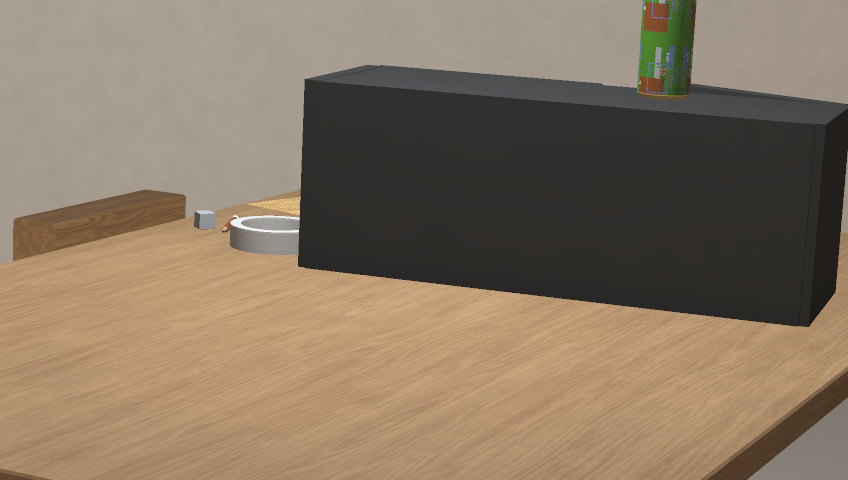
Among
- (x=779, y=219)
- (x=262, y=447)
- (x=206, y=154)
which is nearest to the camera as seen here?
(x=262, y=447)

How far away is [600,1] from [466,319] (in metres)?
3.38

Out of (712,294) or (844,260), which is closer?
(712,294)

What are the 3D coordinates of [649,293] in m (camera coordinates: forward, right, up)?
(1.969, 0.218, -0.052)

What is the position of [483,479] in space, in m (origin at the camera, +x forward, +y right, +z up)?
(1.408, 0.041, -0.165)

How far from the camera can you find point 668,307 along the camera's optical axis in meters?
1.97

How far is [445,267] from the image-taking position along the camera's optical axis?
2.03 meters

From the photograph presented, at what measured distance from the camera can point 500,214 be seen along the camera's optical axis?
2006 mm

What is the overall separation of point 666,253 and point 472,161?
0.21m

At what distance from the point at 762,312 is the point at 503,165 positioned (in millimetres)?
288

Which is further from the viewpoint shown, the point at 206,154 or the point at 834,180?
the point at 206,154

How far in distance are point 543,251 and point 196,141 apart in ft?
10.34

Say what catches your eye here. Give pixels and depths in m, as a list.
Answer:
- block (204, 219): 2.265 m

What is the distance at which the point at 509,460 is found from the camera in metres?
1.46

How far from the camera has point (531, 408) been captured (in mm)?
1595

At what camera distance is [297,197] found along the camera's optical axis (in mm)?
2502

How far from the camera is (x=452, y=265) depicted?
2.03 m

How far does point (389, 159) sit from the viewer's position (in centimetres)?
203.5
